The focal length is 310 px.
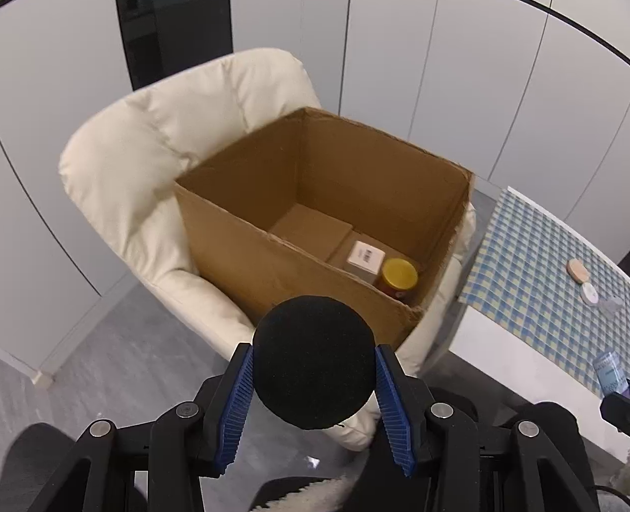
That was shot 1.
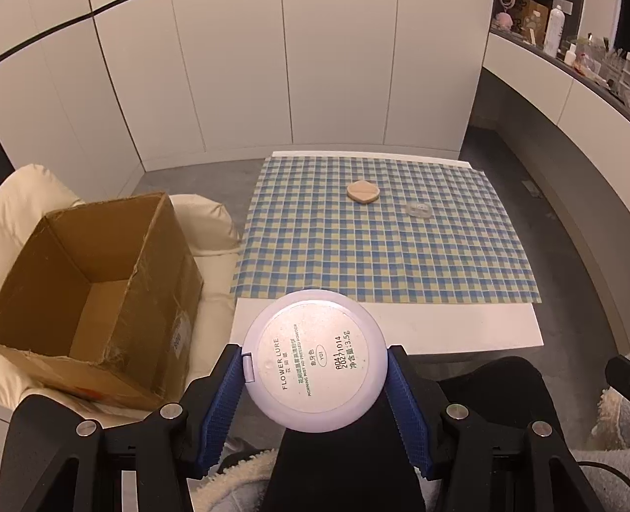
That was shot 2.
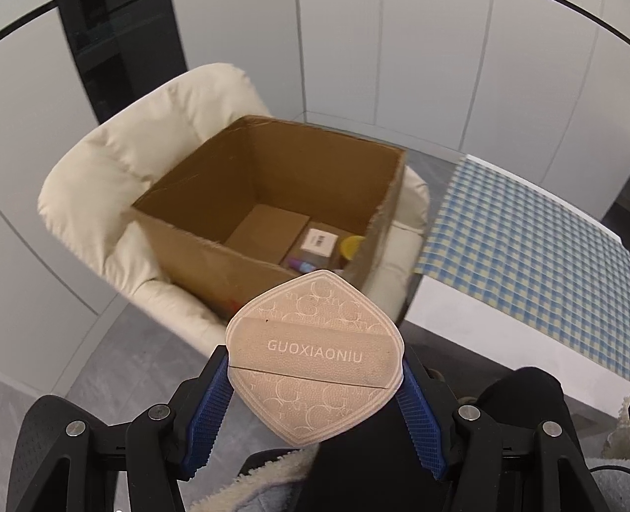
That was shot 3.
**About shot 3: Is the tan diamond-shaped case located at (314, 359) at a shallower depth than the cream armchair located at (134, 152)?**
yep

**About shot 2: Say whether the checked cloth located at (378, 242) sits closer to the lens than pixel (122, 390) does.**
nope

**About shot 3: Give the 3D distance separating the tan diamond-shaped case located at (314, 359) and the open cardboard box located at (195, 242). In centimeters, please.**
25.9 cm

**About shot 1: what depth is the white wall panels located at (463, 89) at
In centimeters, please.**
113.0 cm

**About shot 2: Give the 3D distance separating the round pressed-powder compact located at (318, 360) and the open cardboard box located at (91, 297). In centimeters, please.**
65.8 cm

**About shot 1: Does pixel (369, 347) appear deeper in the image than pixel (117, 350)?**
nope

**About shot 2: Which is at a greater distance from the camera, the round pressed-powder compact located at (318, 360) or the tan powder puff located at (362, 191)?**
the tan powder puff

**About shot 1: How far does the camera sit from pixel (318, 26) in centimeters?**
107.7 cm

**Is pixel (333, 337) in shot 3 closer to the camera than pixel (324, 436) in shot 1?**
yep

